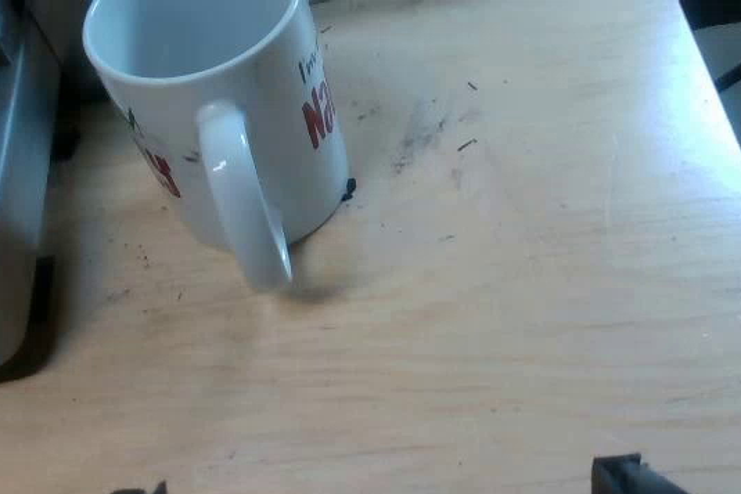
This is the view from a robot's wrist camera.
**Question:** To move the white ceramic mug toward the frame edge it is already nearest, should the wrist yaw left or right?
**Answer:** right

**Question:** Pulling the white ceramic mug toward the side edge of the photo it's closest to: left or right?
**Answer:** left

